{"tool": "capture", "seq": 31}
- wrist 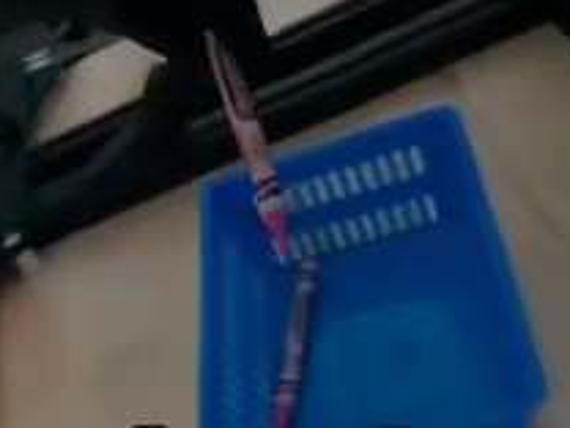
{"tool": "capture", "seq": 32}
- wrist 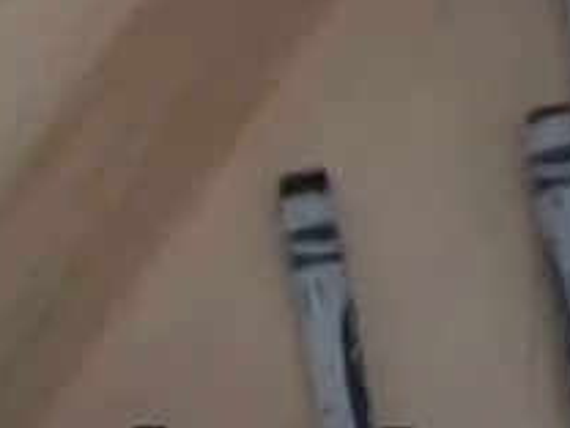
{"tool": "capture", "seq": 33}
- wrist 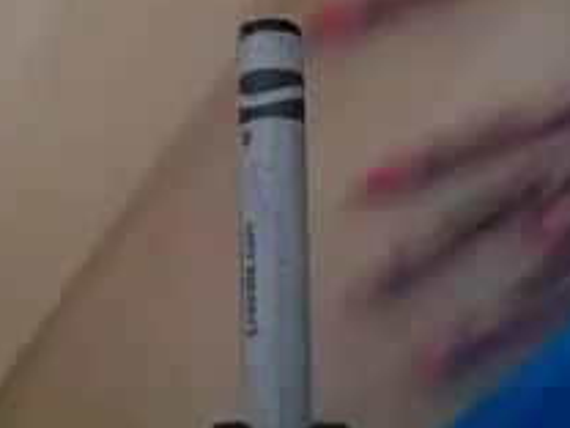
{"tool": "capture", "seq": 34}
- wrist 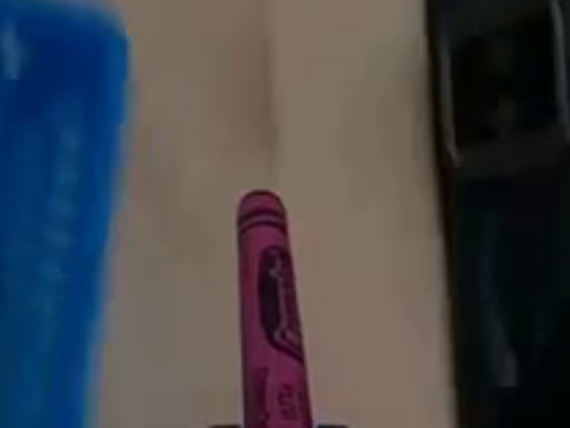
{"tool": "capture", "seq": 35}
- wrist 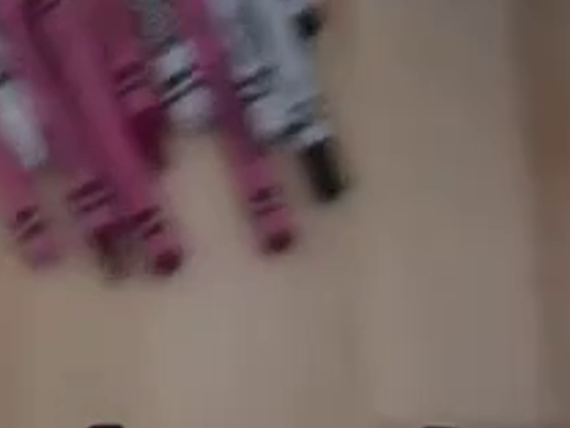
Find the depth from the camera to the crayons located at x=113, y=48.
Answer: About 8.3 inches
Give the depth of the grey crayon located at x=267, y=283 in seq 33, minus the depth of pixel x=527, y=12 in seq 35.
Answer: -5.6 inches
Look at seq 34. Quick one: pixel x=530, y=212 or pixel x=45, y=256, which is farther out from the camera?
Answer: Pixel x=530, y=212
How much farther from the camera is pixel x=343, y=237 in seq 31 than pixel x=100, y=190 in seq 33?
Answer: 7.7 inches
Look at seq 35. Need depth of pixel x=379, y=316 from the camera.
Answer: About 8.2 inches
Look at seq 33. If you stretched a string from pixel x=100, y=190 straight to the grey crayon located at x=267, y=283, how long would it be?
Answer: About 4.7 inches
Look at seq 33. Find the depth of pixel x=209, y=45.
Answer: About 8.6 inches
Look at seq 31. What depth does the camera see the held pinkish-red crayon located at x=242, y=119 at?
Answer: About 12.7 inches
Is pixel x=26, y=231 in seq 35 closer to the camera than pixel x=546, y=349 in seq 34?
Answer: Yes
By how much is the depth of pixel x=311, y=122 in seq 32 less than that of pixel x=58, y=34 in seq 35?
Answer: 2.3 inches
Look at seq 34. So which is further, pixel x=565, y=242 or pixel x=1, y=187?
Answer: Pixel x=565, y=242
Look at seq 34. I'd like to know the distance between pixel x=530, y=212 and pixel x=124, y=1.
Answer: About 5.4 inches
